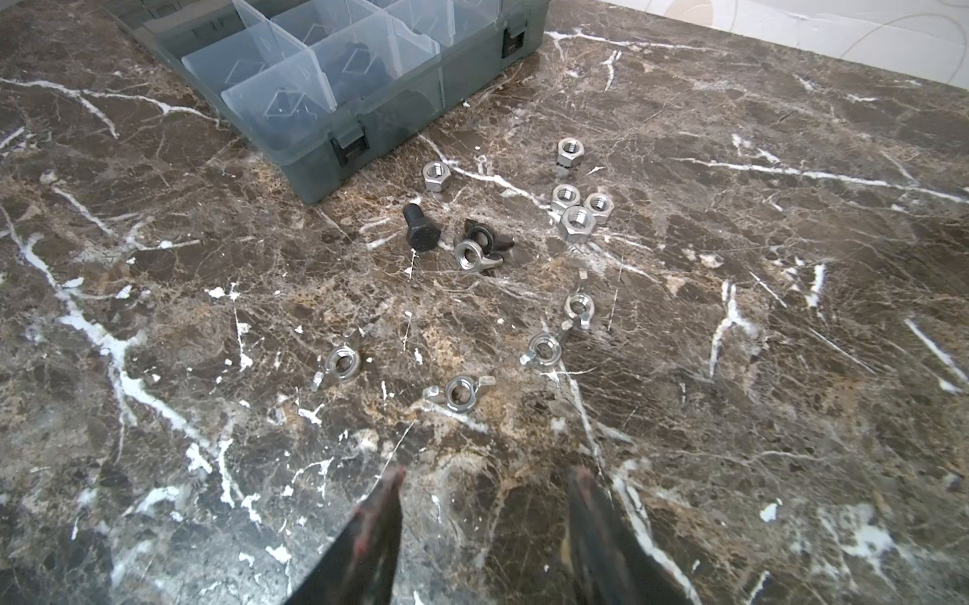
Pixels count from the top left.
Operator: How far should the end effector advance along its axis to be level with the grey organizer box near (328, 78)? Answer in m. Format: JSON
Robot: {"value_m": 0.258}
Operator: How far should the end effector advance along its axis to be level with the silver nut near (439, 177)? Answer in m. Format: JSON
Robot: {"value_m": 0.216}
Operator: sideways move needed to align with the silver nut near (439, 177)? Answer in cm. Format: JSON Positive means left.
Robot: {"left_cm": 3.7}
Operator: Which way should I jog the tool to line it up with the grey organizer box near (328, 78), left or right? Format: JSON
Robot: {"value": "left"}
